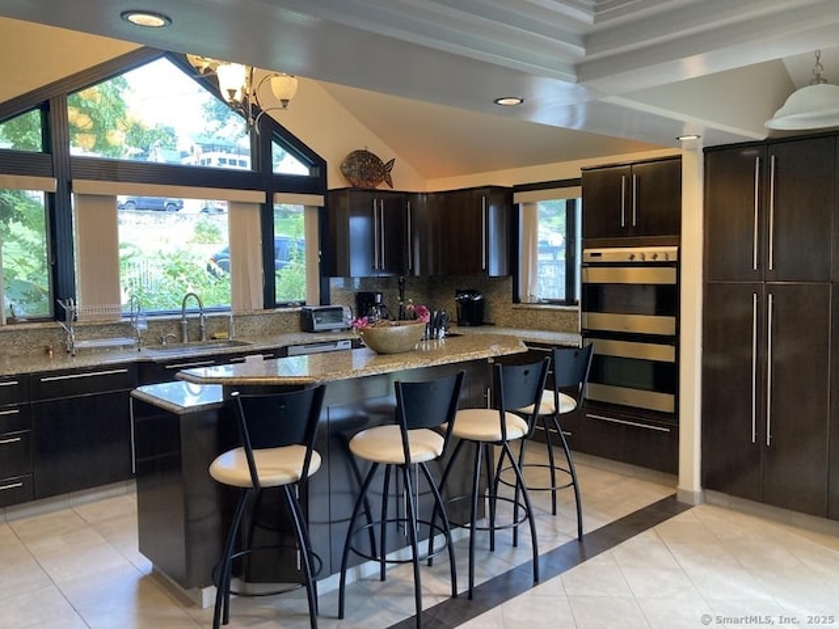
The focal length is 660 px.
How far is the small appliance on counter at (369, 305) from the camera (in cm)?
634.0
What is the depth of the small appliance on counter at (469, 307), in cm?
624.2
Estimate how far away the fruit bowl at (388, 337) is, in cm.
334.4
